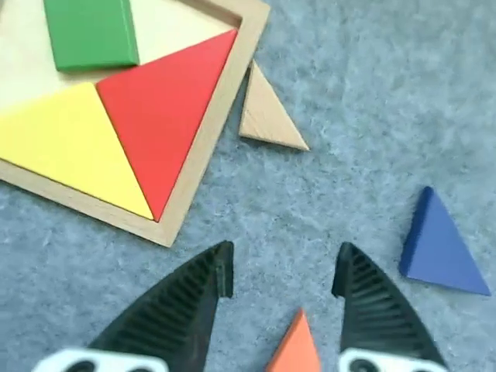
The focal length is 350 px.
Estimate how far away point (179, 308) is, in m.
0.09
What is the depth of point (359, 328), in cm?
8.4
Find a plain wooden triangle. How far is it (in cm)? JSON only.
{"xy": [266, 118], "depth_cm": 16.0}
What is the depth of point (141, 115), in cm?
15.7
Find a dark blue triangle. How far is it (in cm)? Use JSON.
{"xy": [442, 248], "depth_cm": 17.4}
